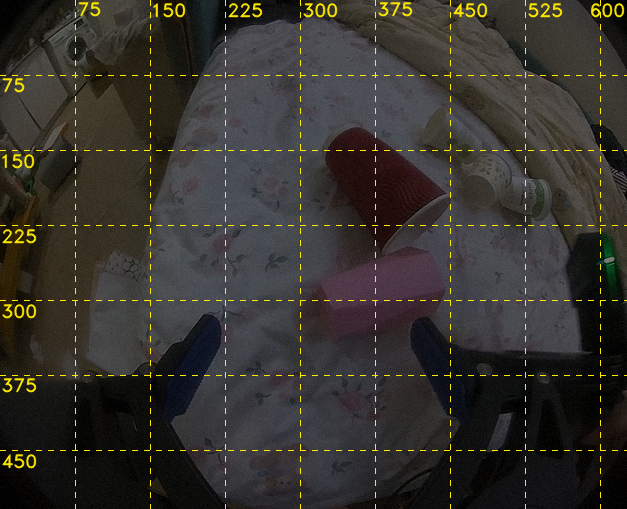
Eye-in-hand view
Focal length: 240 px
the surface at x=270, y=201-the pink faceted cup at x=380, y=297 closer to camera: the pink faceted cup at x=380, y=297
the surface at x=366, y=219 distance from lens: 9 inches
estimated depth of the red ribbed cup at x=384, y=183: 8 inches
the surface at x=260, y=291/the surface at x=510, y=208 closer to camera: the surface at x=260, y=291
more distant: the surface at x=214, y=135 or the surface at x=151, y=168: the surface at x=151, y=168
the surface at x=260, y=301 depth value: 8 inches
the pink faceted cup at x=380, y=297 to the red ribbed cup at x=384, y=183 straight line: 4 inches
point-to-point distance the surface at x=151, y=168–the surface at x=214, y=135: 31 inches
